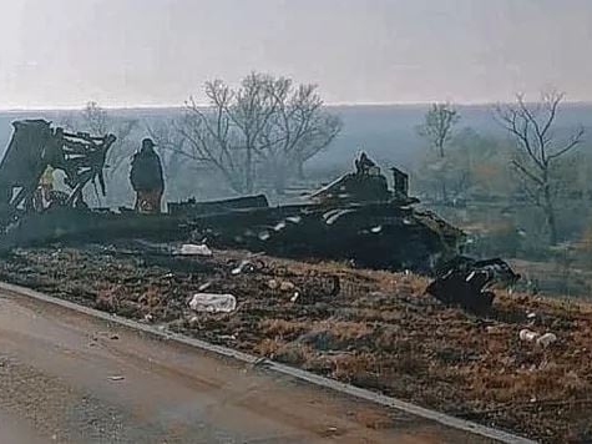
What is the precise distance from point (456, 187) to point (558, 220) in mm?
7503

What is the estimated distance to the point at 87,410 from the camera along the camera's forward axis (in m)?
8.77

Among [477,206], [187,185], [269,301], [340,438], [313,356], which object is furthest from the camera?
[187,185]

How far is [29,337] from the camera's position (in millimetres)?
11957

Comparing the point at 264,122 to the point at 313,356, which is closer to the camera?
the point at 313,356

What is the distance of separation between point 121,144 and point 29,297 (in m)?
46.6

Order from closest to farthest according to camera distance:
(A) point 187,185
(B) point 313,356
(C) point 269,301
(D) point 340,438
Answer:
(D) point 340,438
(B) point 313,356
(C) point 269,301
(A) point 187,185

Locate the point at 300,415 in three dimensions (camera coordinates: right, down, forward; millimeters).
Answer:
(36, 1401, 8422)

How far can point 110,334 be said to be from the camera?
473 inches

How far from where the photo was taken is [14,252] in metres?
19.4

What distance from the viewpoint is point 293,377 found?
976 centimetres

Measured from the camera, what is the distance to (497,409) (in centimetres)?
841

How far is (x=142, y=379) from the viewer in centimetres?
986

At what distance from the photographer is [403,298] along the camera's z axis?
1356 centimetres

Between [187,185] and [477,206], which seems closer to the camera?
[477,206]

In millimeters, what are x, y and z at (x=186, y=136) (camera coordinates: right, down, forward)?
(-6862, -5341, 72905)

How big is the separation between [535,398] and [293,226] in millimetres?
11973

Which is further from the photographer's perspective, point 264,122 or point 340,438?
point 264,122

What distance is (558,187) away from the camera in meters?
60.8

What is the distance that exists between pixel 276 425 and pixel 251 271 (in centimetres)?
835

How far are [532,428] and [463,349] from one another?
2.72 metres

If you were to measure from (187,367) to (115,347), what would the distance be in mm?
1310

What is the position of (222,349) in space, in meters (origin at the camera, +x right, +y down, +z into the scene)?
(-0.69, 1.20, 10.96)
